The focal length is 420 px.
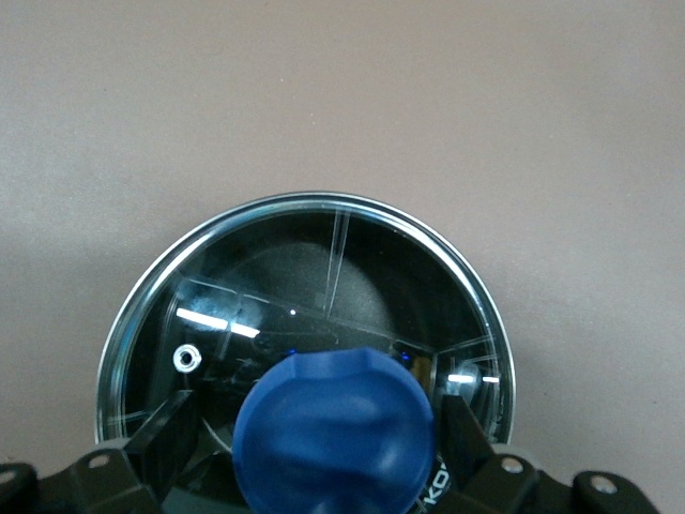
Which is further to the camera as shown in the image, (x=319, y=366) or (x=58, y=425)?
(x=58, y=425)

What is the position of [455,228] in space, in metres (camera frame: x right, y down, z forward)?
(0.072, -0.022, 0.273)

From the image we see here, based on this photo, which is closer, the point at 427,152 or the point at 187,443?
the point at 187,443

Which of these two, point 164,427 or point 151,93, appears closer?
point 164,427

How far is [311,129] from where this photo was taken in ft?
0.86

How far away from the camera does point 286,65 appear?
0.860ft

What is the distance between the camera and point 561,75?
289mm

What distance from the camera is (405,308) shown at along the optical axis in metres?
0.23

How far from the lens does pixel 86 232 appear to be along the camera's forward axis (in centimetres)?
24.1

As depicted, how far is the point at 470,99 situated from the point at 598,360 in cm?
20.0

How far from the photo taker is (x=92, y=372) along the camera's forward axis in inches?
9.38

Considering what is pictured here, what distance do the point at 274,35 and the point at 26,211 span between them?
182mm

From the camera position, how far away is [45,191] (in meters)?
0.24

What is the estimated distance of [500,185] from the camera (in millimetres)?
279

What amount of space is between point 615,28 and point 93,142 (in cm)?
36.2

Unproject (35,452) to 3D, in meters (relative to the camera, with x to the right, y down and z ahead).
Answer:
(-0.175, 0.107, 0.232)

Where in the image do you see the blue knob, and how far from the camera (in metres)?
(334,428), 0.127 metres

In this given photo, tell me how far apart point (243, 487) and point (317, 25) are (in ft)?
0.86
